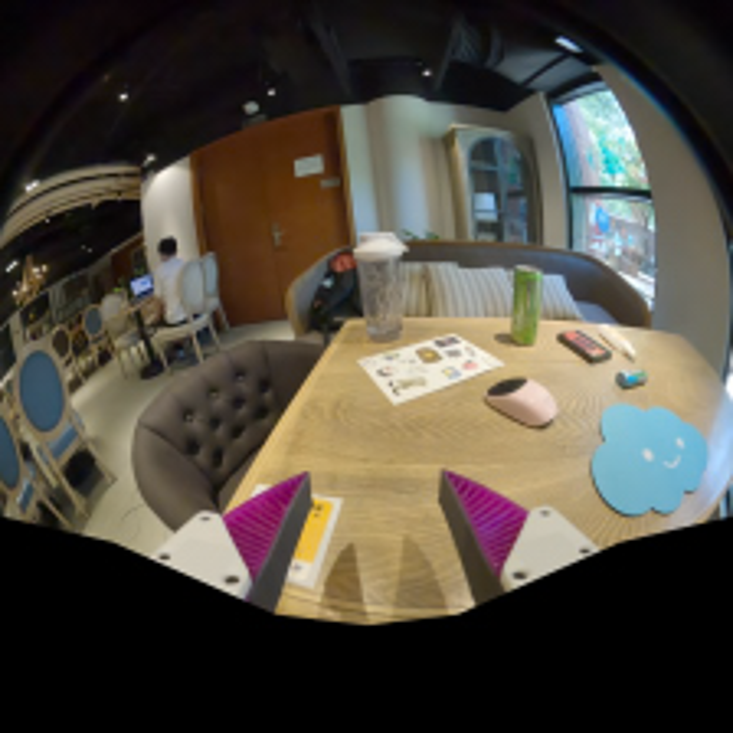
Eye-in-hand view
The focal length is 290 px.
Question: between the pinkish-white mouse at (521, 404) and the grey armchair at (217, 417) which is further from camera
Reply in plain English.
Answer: The grey armchair is further.

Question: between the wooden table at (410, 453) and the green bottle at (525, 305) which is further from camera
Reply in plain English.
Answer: The green bottle is further.

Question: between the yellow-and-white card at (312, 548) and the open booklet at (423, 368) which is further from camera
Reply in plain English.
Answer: The open booklet is further.

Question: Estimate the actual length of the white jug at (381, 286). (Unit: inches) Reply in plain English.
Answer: I'd guess 8.1 in.

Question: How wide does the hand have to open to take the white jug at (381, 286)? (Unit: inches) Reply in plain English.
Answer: 3.0 in or so.

